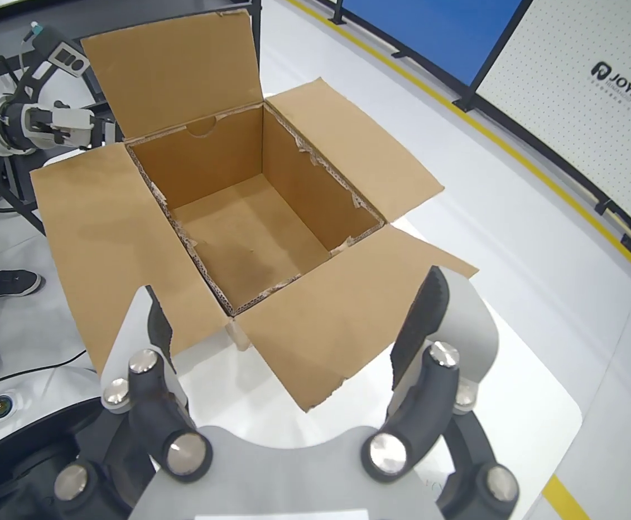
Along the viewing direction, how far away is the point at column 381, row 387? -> 0.41m.
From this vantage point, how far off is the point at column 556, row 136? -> 1.76m.
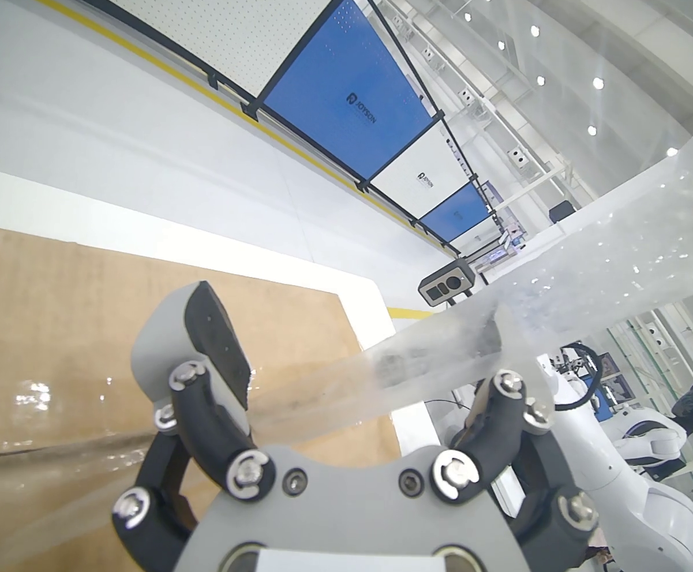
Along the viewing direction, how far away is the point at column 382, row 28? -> 1.93m.
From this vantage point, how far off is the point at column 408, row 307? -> 2.60m.
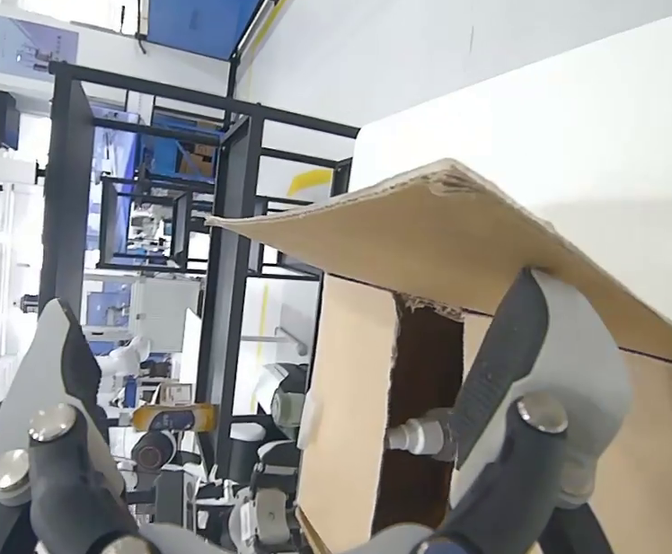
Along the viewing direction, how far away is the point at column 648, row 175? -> 0.29m.
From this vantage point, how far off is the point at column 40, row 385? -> 0.08m.
